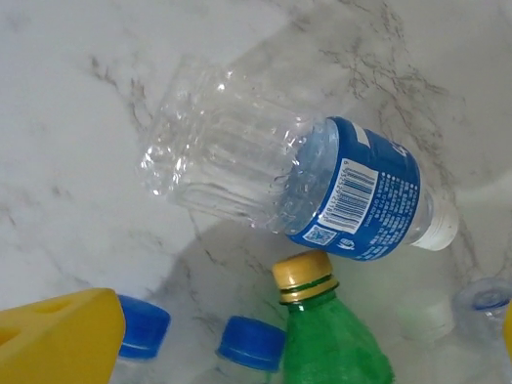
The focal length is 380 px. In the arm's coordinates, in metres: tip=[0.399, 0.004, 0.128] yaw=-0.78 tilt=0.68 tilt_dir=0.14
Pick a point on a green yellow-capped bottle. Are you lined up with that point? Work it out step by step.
Green yellow-capped bottle: at (335, 360)
Spot straight below the gripper: (215, 249)
Offset right in the picture ≈ 0.046 m
Offset up in the picture ≈ -0.048 m
Picture right, in the arm's axes = (cos(yaw), sin(yaw)) = (cos(-0.78), sin(-0.78)) = (0.711, -0.703)
Picture up, in the arm's axes = (-sin(yaw), cos(yaw)) = (0.703, 0.711)
Move = offset right × picture right + offset up × picture up = 0.046 × (0.711, -0.703) + (-0.048) × (0.703, 0.711) = (-0.001, -0.066) m
Target = tip + move = (0.399, 0.004) + (-0.001, -0.066) = (0.398, -0.062) m
Length of the move = √((-0.001)² + (-0.066)²) = 0.066 m
Lined up (within 0.02 m)? 0.066 ≥ 0.02, so no
